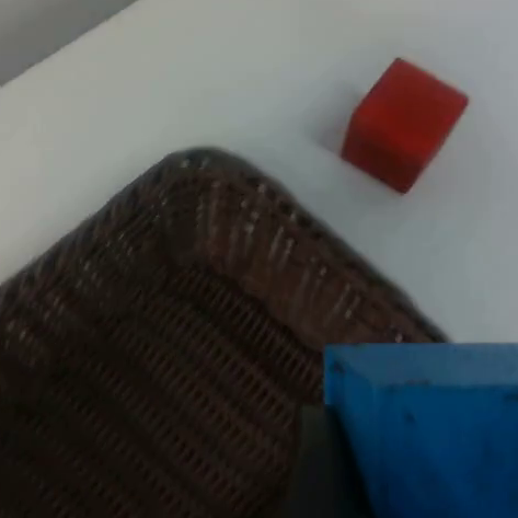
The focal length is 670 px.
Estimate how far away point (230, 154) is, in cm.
35.2
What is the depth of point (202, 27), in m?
0.47
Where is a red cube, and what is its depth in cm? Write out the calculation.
Pixel: (404, 118)
Edges: (362, 100), (438, 148)
Apparent size = sqrt((438 - 362)**2 + (148 - 100)**2) = 90 px
Physical size ~ 5.0 cm
Depth = focal length * physical size / apparent size = 670 * 5.0 / 90 = 37.2 cm
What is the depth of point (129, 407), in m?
0.35
